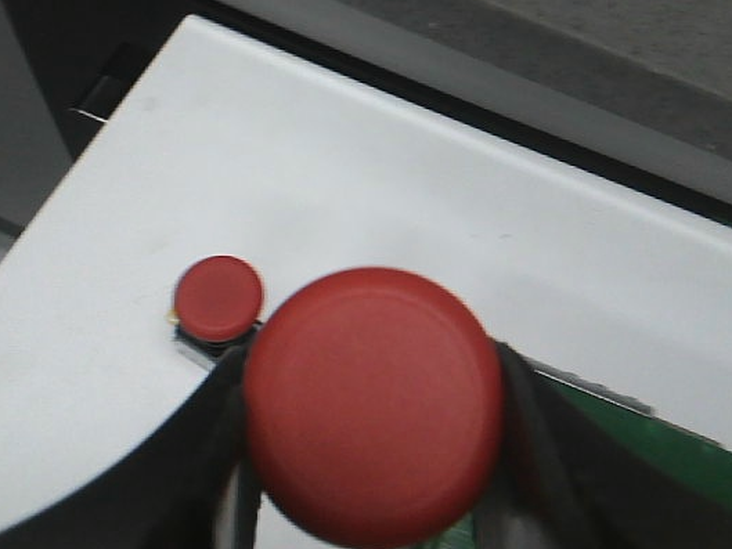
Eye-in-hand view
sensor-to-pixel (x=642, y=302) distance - 39 cm
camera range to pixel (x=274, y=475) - 10 cm
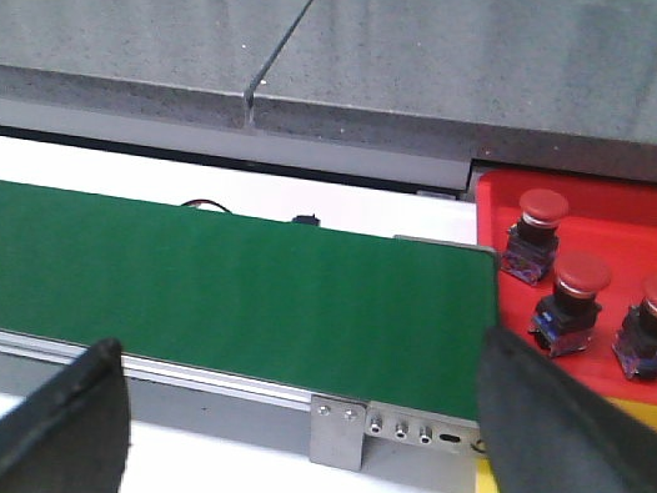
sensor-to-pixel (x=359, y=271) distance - 45 cm
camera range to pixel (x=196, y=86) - 60 cm
